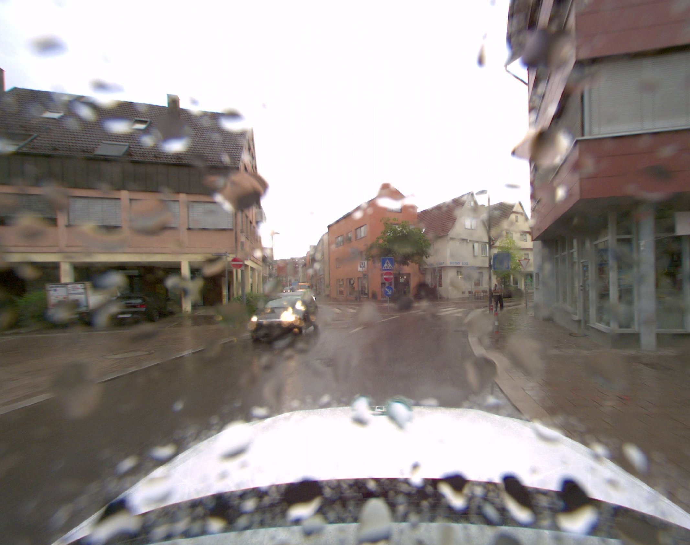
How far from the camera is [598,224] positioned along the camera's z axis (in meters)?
7.69

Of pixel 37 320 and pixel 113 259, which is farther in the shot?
pixel 113 259

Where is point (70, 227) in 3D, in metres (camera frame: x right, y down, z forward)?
(-14.01, -2.26, 18.20)

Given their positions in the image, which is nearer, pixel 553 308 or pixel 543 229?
pixel 543 229

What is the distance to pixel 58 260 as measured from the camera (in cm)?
1795

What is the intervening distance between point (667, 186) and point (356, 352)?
7.28m

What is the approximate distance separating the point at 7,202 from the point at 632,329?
26171 millimetres

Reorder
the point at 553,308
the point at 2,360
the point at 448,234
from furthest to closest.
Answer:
the point at 448,234
the point at 553,308
the point at 2,360

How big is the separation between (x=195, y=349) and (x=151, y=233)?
1209 centimetres

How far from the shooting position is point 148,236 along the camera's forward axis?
18.6 m

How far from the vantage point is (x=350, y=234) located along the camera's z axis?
1550 inches

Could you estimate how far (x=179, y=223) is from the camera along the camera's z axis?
18.7m

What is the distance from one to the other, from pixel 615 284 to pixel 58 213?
78.1 feet

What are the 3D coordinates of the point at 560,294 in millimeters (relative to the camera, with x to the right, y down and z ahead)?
(8142, 817, 10935)

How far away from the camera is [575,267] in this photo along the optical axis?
9.28 m

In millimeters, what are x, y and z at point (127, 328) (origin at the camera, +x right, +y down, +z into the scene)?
(-9600, 2516, 15247)

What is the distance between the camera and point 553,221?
8.66 meters

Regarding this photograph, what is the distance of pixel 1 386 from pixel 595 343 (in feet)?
40.5

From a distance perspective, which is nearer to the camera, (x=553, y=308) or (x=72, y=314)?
(x=553, y=308)

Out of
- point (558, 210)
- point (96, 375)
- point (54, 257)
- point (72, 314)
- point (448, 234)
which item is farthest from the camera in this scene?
point (448, 234)

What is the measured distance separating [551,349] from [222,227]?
57.7 ft

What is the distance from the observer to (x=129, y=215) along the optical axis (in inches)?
732

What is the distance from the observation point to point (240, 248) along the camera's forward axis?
19215mm
